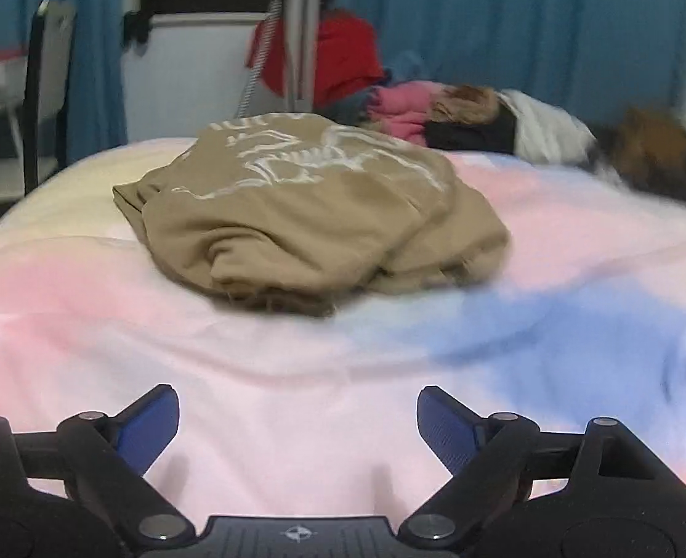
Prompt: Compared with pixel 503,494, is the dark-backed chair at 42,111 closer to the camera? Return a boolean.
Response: false

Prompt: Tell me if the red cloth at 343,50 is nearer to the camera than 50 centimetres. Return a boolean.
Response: false

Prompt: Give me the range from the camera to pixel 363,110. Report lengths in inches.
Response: about 54.0 inches

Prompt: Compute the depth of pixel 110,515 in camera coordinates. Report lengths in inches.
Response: about 2.3 inches

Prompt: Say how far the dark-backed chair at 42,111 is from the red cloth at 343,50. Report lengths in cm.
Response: about 89.8 centimetres

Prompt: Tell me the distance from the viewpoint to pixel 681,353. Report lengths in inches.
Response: about 10.3 inches

